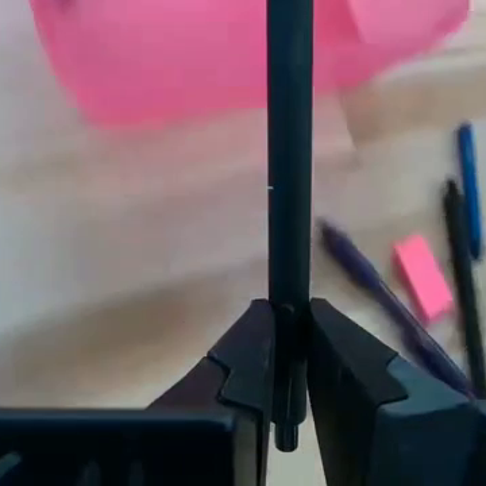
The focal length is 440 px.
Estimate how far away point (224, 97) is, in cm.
23.3
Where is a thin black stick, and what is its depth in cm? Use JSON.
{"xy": [284, 188], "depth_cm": 9.4}
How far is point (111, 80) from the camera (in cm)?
21.5
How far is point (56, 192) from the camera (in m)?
0.20
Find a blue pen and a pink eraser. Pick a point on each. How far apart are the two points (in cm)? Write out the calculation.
Blue pen: pixel (463, 132), depth ~ 27.8 cm
Pink eraser: pixel (413, 254), depth ~ 25.3 cm
Offset in the image plane ~ 8.8 cm
Depth offset = 27.8 - 25.3 = 2.5 cm
Distance = sqrt(offset in the image plane**2 + depth offset**2) = sqrt(8.8**2 + 2.5**2) = 9.1 cm
